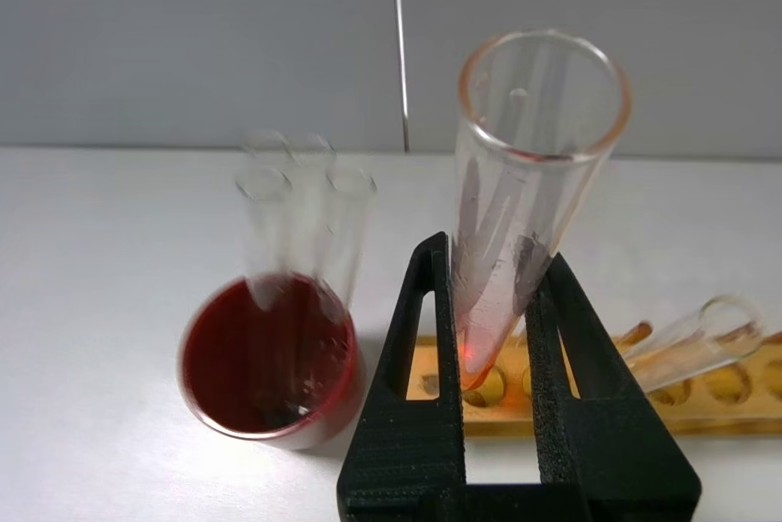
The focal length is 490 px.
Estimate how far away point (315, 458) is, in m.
0.29
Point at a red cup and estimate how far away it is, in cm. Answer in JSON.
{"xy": [269, 370], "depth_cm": 27.7}
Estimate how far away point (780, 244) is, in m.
0.36
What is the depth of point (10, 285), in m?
0.34
